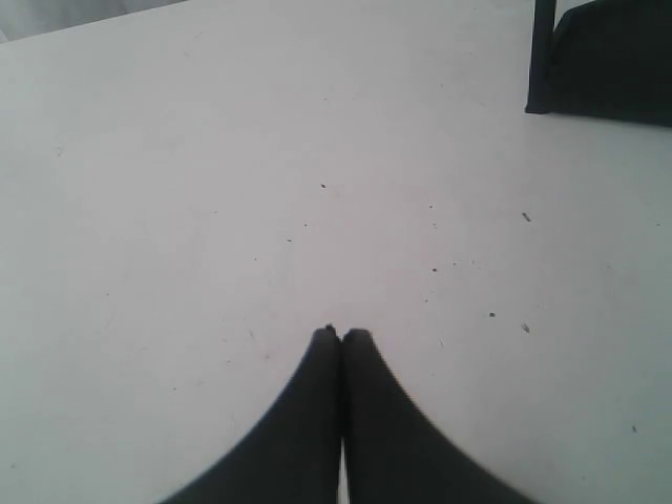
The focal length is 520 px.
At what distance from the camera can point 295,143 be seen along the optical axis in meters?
0.436

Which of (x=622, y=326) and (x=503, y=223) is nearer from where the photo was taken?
(x=622, y=326)

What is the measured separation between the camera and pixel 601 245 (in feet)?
0.999

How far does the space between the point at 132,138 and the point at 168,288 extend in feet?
0.672

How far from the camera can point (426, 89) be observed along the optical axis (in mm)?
461

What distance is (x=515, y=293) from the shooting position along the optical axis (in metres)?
0.288

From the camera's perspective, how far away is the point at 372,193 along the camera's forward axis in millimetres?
373

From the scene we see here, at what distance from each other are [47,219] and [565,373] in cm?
38.7

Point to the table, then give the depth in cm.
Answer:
(211, 210), 39.2 cm

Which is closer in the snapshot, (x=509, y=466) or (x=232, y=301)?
(x=509, y=466)

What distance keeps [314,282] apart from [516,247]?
124 millimetres

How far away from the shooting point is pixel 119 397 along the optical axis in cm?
28.4

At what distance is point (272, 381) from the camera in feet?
0.897

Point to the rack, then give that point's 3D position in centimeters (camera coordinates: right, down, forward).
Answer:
(604, 58), at (22.2, -14.0, 42.9)

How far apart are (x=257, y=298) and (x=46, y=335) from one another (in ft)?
0.449

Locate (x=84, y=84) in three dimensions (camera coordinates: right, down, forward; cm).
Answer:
(-27.3, -15.8, 57.2)

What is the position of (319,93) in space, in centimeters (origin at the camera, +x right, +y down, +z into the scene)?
(-1.3, -12.6, 48.5)

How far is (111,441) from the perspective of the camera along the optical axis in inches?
10.52

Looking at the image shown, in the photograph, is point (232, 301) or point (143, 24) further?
point (143, 24)
